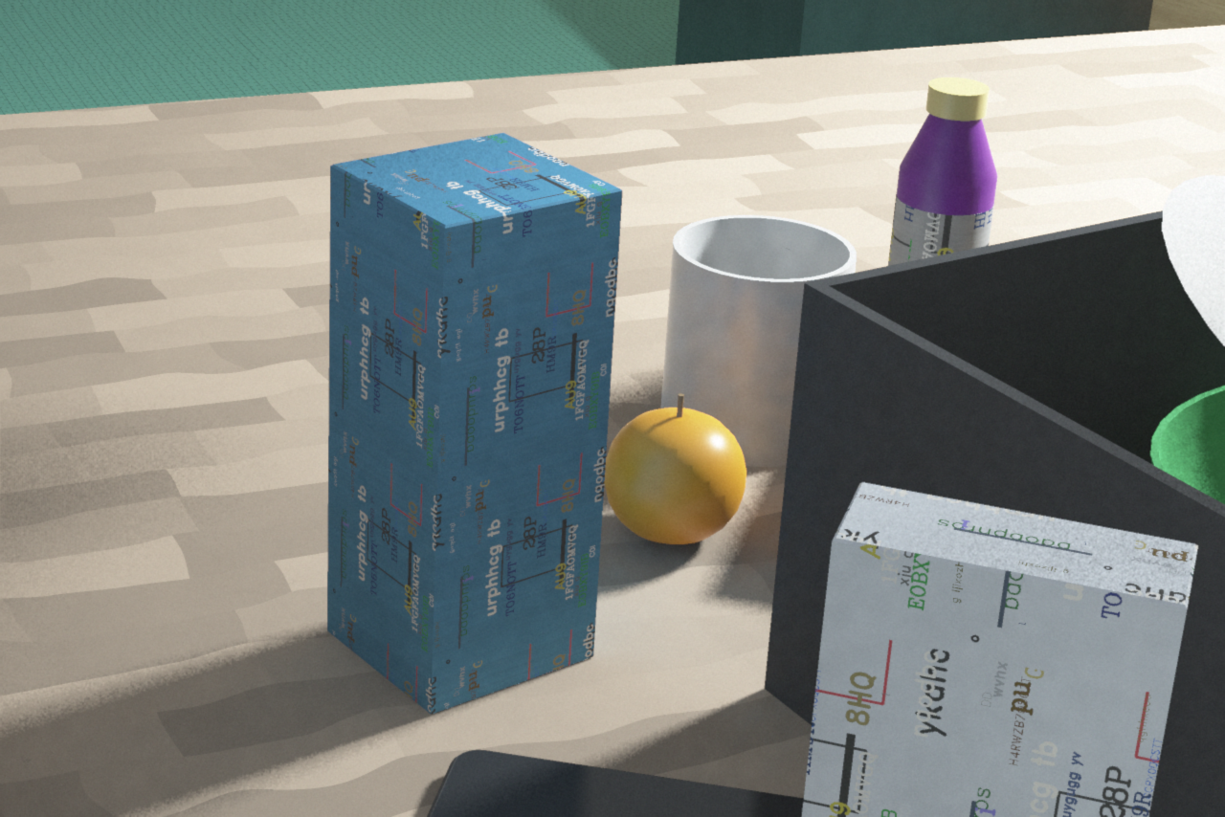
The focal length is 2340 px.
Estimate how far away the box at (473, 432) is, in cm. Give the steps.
Actual size ≈ 21.2 cm
Edges: (471, 700), (476, 138)
Apparent size = √((476 − 471)² + (700 − 138)²) = 562 px
Distance from the camera = focal length × actual size ÷ apparent size = 2340 × 21.2 ÷ 562 = 88.3 cm
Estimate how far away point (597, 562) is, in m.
0.903
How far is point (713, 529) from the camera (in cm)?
99.6
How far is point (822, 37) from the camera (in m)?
3.350
